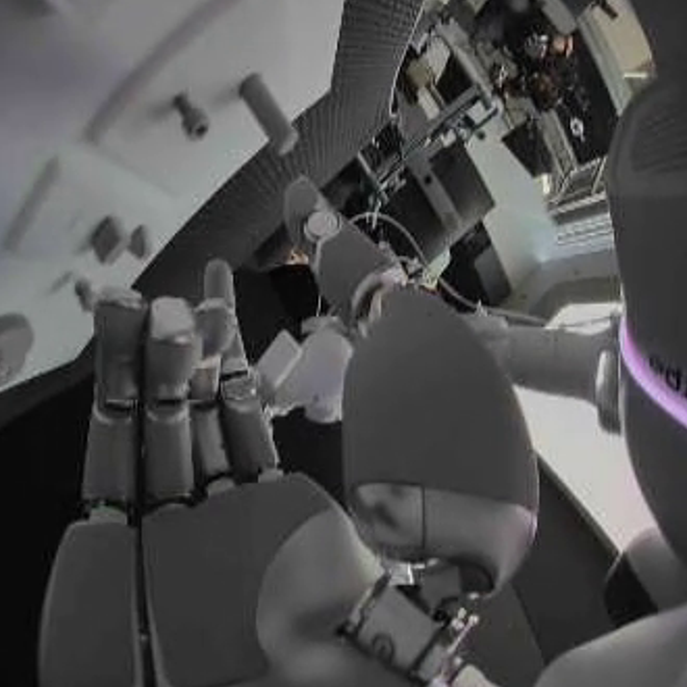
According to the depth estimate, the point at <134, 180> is 5 in from the camera.
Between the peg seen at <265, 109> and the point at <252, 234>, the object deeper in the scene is the point at <252, 234>.
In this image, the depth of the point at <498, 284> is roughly 134 in.
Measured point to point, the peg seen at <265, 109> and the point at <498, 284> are 155 in apart.
